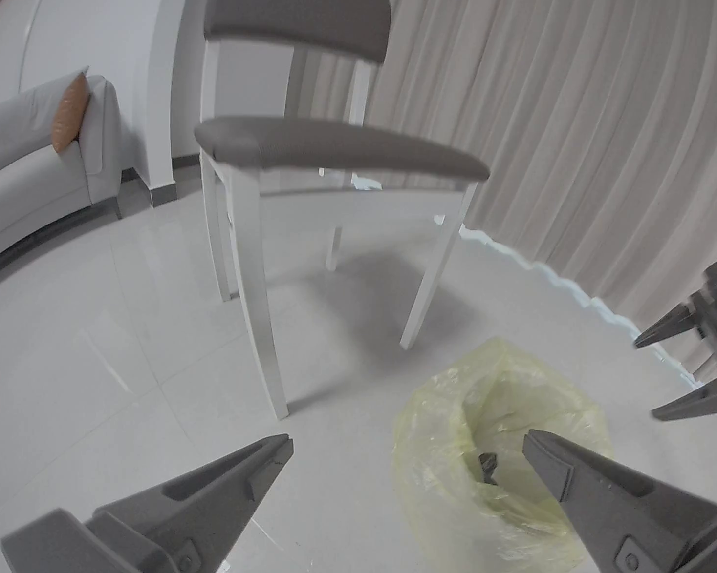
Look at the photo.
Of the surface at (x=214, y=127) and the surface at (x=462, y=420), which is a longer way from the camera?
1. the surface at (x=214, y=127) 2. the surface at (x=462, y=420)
1
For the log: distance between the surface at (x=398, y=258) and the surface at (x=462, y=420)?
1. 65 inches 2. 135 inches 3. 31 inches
3
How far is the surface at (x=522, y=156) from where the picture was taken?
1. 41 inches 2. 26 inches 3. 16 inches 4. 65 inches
1
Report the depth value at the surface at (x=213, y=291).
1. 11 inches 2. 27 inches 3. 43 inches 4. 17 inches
2
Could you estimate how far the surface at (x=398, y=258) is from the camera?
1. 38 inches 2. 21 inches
1
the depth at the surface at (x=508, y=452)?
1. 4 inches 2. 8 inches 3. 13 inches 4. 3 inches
3
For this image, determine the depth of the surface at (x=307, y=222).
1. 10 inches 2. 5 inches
1
